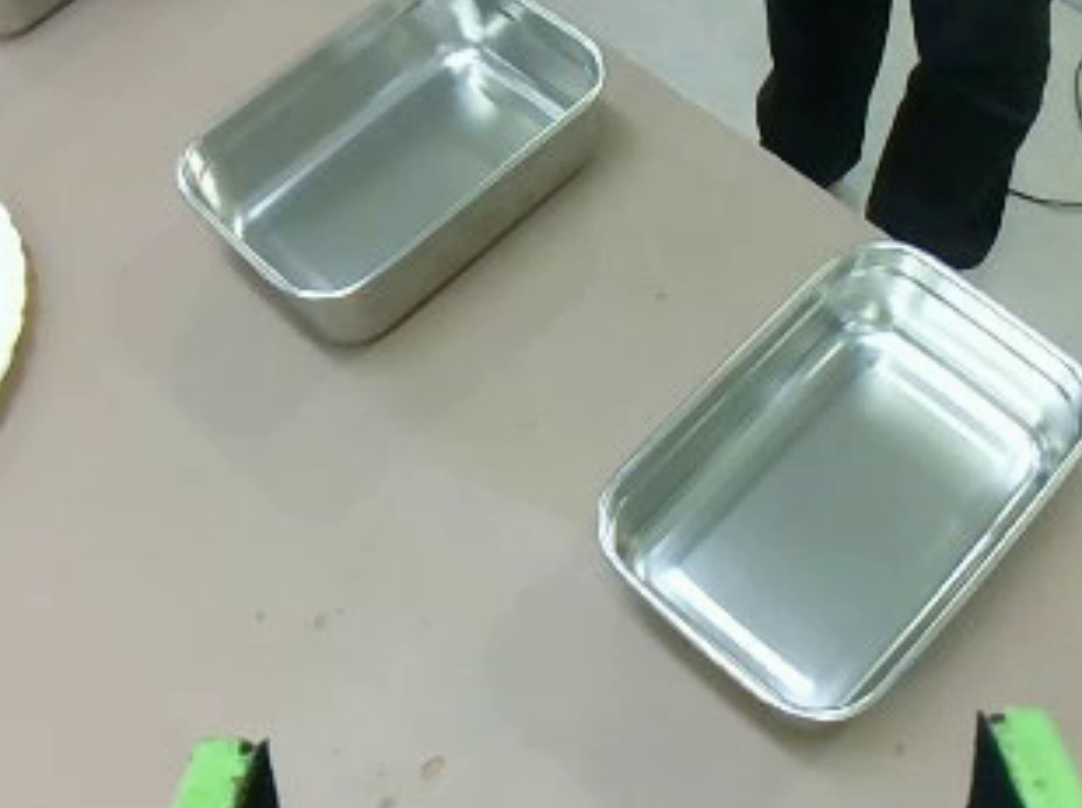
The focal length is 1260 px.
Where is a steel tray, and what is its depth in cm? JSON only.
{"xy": [873, 452], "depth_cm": 53.0}
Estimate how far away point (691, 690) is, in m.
0.489
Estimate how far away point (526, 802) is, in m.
0.474
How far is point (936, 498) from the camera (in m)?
0.519
